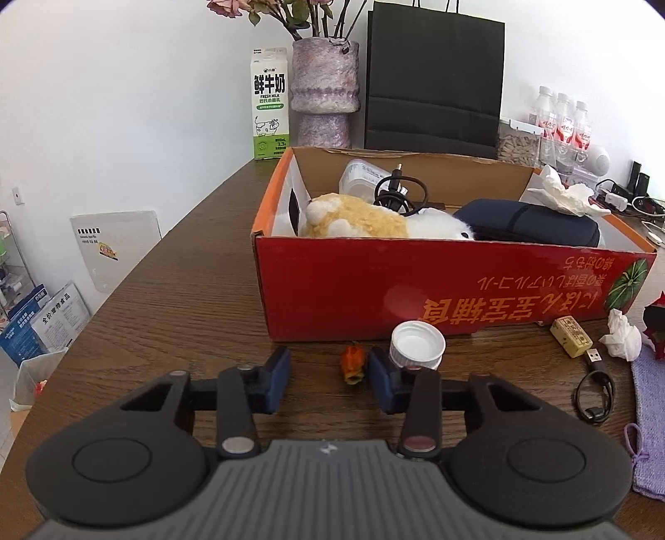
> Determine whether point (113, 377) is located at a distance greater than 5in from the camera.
yep
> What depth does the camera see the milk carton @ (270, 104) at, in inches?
20.8in
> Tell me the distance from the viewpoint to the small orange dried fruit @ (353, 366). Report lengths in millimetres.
157mm
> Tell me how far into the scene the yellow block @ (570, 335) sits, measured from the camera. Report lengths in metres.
0.168m
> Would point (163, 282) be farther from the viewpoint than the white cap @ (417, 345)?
yep
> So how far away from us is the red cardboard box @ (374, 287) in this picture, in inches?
6.2in
